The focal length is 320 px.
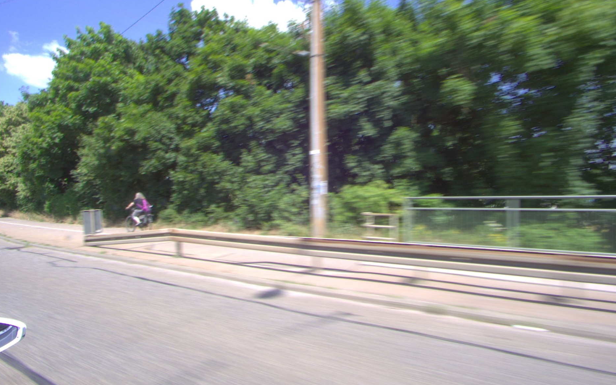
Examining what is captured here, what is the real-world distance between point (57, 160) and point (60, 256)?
1770 centimetres

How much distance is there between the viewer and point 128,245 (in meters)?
10.7

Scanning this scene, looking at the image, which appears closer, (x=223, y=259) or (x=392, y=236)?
(x=223, y=259)

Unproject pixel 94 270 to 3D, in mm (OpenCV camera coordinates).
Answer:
(-4884, 1726, 7374)

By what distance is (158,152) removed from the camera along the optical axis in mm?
14586

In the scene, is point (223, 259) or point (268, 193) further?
point (268, 193)

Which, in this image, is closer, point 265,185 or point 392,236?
point 392,236

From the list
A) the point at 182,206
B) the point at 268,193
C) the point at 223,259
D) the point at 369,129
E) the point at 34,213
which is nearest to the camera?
the point at 223,259

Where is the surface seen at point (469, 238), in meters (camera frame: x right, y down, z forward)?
(4.83, 1.33, 9.60)

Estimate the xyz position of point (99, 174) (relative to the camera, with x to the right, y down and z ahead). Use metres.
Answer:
(-10.68, -0.91, 16.67)

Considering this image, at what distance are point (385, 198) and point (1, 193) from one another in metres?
35.9

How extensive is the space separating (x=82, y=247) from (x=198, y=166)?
16.3ft

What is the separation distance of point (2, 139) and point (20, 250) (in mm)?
28098

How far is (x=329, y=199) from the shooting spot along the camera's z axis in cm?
1137

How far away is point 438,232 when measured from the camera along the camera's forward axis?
32.6 ft

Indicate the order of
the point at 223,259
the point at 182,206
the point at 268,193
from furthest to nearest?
the point at 182,206, the point at 268,193, the point at 223,259

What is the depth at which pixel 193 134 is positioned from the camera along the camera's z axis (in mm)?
14854

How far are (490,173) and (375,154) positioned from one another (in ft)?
14.6

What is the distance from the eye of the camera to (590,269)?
3852mm

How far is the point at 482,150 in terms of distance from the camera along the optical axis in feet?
39.1

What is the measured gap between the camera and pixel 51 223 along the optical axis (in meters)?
20.6

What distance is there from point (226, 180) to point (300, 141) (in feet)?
11.3

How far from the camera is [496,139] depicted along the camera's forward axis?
10.0 metres
